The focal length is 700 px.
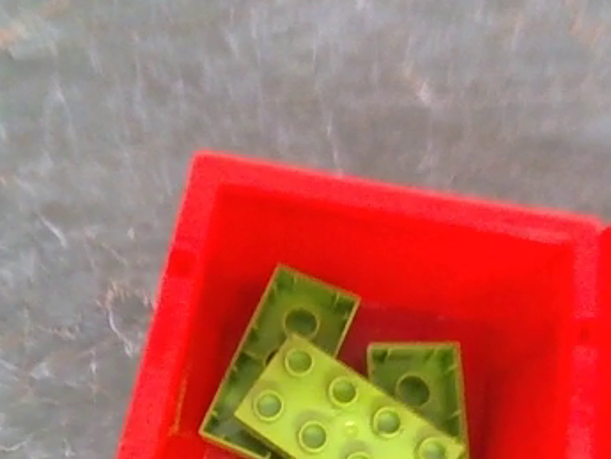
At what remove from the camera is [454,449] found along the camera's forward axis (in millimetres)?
203

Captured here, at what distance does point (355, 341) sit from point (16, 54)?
189 millimetres

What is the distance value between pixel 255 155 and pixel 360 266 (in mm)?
84

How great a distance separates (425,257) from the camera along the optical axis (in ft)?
0.716

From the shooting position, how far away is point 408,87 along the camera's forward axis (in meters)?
0.309

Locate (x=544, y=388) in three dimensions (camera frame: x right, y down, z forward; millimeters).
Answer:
(70, 46, 196)

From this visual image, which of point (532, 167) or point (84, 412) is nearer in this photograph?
point (84, 412)

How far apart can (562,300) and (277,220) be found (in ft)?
0.285

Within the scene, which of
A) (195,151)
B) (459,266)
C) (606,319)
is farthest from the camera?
(195,151)

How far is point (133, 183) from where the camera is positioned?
0.934 feet

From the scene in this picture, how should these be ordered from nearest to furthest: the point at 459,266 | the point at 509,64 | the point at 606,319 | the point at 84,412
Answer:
the point at 606,319
the point at 459,266
the point at 84,412
the point at 509,64

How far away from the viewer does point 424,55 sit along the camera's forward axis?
316 mm

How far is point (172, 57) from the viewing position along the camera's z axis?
0.310 metres

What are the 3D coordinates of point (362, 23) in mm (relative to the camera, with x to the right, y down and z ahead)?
(26, -92, 322)

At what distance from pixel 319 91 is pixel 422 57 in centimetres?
5.0

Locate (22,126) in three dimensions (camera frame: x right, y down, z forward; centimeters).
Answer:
(-11.5, -4.1, 29.3)

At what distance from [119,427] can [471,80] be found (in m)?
0.207

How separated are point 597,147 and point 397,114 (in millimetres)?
89

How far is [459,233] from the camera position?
0.201 metres

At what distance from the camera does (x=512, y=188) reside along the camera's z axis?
29.1 centimetres

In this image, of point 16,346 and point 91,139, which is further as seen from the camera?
point 91,139

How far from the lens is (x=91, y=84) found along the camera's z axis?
0.994 feet

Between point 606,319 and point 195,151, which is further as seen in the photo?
point 195,151
